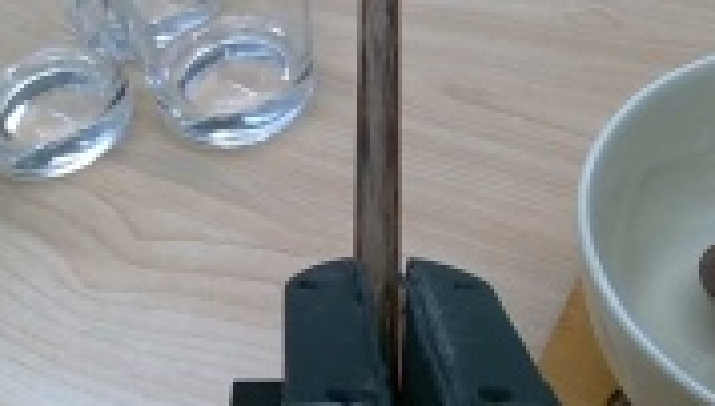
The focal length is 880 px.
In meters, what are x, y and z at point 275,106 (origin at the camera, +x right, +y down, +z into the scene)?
(-0.031, -0.035, 0.329)

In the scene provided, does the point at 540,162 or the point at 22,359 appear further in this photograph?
the point at 540,162

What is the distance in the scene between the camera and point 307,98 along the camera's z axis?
1.119ft

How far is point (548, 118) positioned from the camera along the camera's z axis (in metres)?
0.32

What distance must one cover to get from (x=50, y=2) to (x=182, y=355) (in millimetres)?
125

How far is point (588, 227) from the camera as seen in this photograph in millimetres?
197

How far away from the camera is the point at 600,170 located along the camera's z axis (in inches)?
8.33

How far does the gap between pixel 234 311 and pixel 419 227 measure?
68 millimetres

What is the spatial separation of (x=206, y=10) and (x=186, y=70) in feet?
0.09

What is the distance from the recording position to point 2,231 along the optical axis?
31.6 centimetres

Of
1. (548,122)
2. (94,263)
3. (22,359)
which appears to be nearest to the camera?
(22,359)

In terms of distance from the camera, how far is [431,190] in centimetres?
30.6

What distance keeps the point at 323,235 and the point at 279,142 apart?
1.99 inches

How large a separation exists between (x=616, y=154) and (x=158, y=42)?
159 millimetres

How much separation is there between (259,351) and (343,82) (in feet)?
0.42

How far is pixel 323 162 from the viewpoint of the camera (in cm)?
32.1

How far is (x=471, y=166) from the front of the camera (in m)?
0.31

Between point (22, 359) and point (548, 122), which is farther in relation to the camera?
point (548, 122)

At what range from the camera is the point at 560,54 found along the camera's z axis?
13.60 inches

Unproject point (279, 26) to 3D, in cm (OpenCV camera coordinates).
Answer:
(-2.8, -6.1, 30.8)

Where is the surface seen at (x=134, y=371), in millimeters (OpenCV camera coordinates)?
(-70, 53, 267)

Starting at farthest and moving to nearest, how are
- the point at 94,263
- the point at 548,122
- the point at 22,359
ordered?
the point at 548,122
the point at 94,263
the point at 22,359
